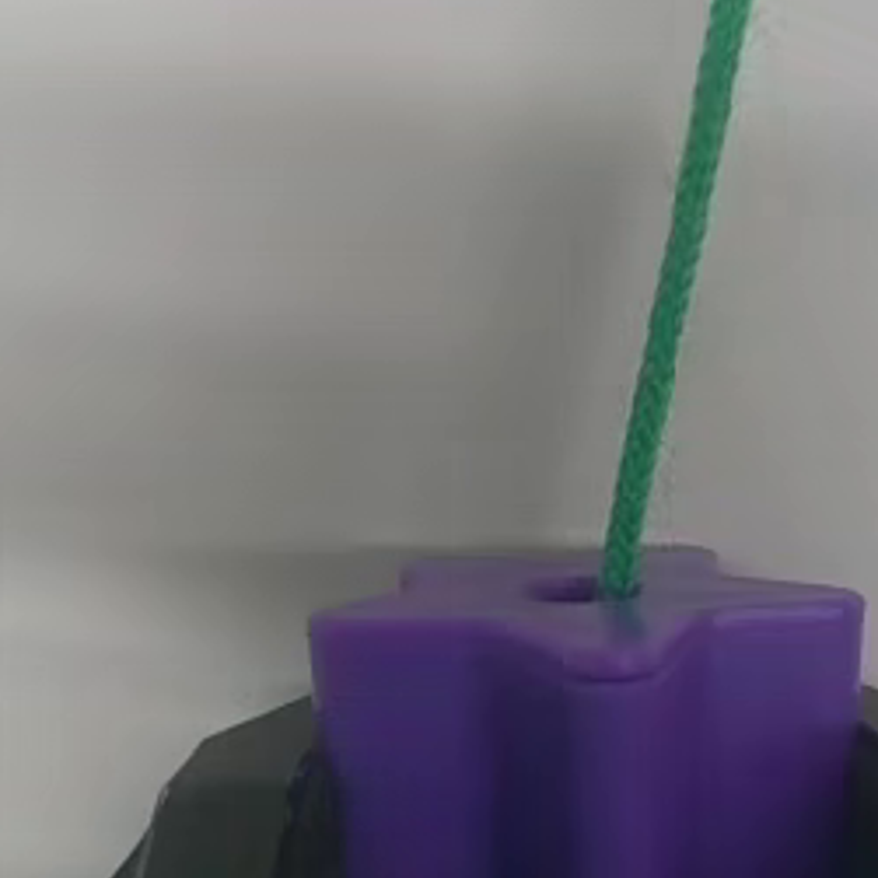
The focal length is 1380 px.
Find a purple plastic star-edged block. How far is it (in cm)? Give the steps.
Pixel: (585, 785)
Opposite edges: (348, 844), (834, 844)
Span in pixels = 834 − 348 = 486 px
True span ≈ 2.9 cm
Depth = focal length × true span / span in pixels = 1380 × 2.9 / 486 = 8.2 cm
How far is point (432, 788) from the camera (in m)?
0.083
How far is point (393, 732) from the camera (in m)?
0.083
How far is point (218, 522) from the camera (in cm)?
10.8
